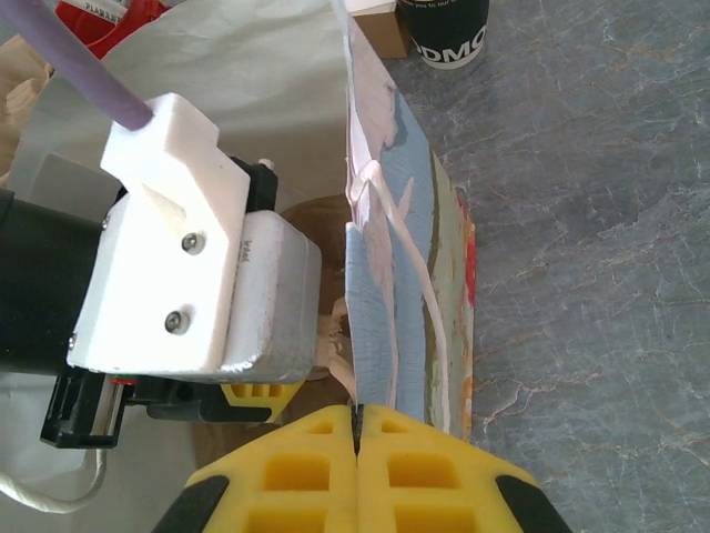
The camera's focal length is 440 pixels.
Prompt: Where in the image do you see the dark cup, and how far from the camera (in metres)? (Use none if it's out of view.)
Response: 446,33, 0.355 m

